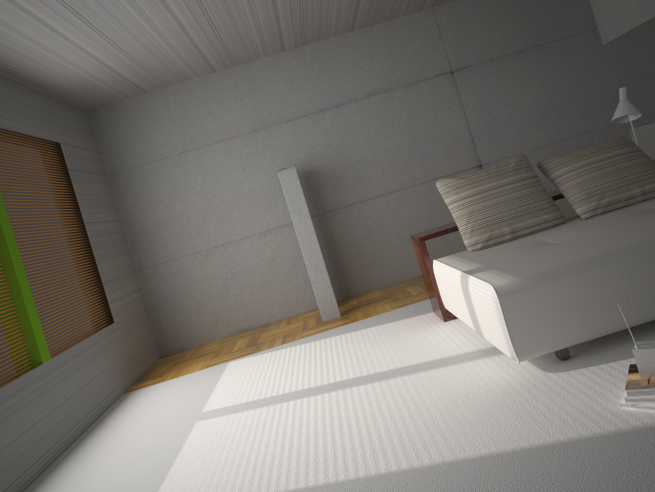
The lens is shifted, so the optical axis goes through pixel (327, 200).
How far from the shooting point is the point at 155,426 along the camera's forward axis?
4.17 meters

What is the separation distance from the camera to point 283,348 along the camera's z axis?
537 cm

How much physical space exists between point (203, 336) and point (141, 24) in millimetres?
3776

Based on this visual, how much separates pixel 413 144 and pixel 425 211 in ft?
2.77

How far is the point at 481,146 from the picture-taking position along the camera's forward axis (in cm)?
702

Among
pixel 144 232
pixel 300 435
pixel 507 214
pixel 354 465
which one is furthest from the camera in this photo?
pixel 144 232

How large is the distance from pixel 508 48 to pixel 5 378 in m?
6.32

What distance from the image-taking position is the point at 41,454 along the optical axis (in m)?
3.93

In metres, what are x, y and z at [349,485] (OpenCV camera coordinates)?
(0.10, 1.24, 2.45)

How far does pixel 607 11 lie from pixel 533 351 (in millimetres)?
4429

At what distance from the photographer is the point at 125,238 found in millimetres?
6910

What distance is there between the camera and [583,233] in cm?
373

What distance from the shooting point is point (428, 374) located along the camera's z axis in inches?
138

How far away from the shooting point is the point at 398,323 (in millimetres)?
5009

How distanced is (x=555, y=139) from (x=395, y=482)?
568 cm

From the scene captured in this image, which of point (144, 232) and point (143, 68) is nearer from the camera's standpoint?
point (143, 68)

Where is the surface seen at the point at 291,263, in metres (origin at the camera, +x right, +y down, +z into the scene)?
(-0.44, 0.77, 6.95)

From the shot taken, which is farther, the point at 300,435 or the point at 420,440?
the point at 300,435

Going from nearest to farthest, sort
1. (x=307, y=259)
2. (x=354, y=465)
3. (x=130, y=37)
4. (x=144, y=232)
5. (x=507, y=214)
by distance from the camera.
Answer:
(x=354, y=465), (x=507, y=214), (x=130, y=37), (x=307, y=259), (x=144, y=232)

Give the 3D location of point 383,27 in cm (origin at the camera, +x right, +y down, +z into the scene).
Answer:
(69, -214, 701)

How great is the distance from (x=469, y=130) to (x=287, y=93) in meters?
2.30

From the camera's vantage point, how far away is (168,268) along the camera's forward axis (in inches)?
272

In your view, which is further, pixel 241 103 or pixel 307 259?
pixel 241 103
